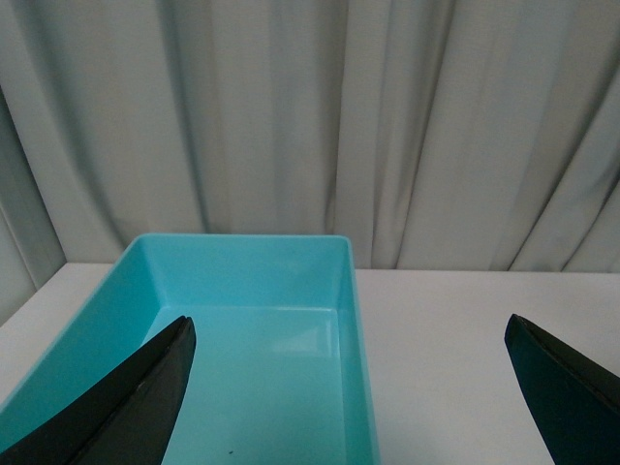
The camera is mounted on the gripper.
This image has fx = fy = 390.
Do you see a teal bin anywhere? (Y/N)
Y
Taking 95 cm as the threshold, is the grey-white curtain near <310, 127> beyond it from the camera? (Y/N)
N
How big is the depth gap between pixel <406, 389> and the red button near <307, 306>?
no red button visible
